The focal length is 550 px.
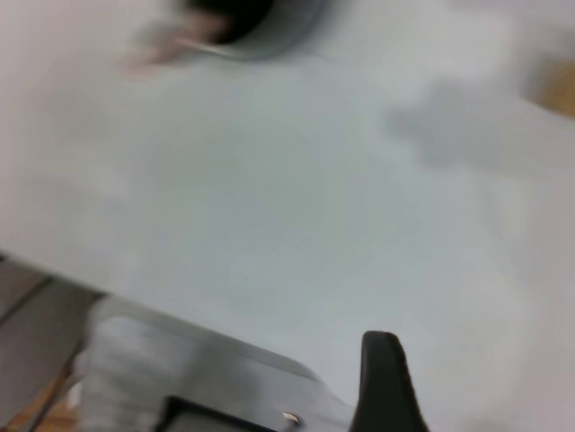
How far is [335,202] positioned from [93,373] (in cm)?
28.8

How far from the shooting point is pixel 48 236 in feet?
1.58

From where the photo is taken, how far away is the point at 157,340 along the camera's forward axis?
19.22 inches

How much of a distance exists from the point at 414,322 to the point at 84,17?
0.34 meters

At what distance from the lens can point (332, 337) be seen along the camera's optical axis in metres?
0.45

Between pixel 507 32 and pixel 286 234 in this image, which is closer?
pixel 507 32

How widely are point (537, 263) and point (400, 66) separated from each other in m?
0.17

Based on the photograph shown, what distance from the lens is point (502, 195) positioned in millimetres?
380

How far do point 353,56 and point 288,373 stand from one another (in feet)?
0.86

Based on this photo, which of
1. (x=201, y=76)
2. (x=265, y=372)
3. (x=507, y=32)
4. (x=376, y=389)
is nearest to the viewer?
(x=376, y=389)

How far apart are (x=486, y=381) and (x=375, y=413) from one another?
38.5 cm

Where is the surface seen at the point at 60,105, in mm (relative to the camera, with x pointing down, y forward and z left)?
(-91, 436, 176)

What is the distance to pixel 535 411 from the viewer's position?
1.418ft

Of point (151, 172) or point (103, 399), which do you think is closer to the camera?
point (151, 172)

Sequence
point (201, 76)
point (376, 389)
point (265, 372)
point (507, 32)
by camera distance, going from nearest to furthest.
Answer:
point (376, 389) < point (507, 32) < point (201, 76) < point (265, 372)

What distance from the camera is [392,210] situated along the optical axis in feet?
1.32

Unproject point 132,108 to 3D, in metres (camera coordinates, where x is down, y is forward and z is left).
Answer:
(-0.087, 0.423, 0.116)

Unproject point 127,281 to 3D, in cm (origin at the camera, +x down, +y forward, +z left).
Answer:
(5.3, 47.8, 13.6)

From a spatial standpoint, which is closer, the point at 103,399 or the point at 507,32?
the point at 507,32

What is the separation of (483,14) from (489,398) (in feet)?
0.94

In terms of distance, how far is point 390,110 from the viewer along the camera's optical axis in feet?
1.24

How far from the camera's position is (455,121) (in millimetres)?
371

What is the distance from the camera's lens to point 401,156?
0.39m
